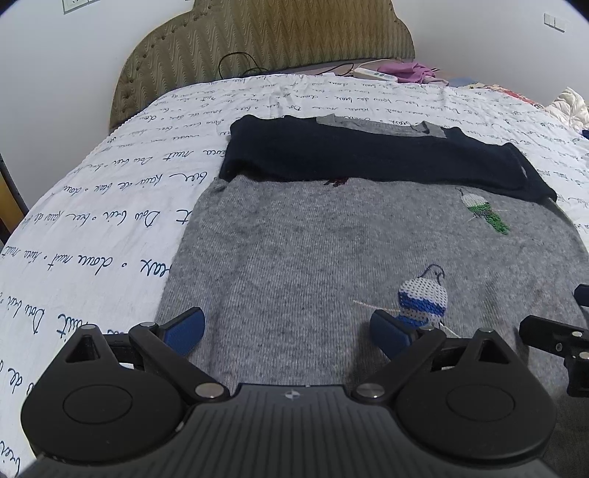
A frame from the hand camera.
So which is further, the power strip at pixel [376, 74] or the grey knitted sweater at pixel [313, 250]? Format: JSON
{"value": "power strip"}

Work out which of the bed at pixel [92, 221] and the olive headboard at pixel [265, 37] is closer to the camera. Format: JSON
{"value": "bed"}

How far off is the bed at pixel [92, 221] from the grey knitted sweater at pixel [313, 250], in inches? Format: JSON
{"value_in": 10}

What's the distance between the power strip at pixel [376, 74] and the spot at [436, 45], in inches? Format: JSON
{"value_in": 55}

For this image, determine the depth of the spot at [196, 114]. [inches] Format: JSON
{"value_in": 19}

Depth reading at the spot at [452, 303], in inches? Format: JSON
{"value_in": 6}

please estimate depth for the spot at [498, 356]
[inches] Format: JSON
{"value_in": 3}

